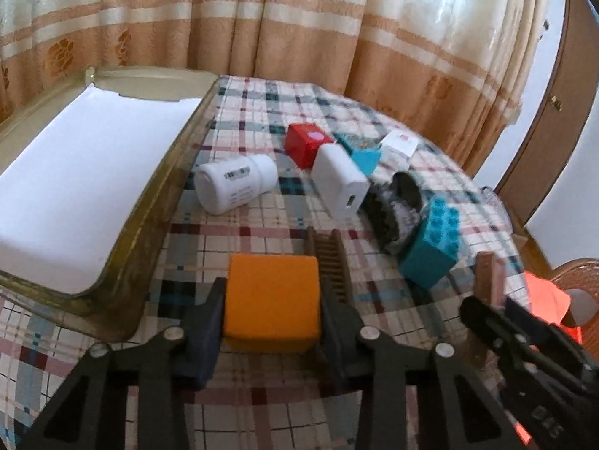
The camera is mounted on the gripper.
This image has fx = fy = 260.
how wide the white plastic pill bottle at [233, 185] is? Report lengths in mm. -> 34 mm
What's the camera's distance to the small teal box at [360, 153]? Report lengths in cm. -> 23.0 cm
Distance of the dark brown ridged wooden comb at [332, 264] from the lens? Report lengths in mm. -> 153 mm
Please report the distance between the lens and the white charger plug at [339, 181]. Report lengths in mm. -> 183 mm
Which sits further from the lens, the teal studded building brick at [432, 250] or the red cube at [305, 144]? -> the red cube
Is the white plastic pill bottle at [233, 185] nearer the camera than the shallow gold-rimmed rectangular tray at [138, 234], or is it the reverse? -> the shallow gold-rimmed rectangular tray
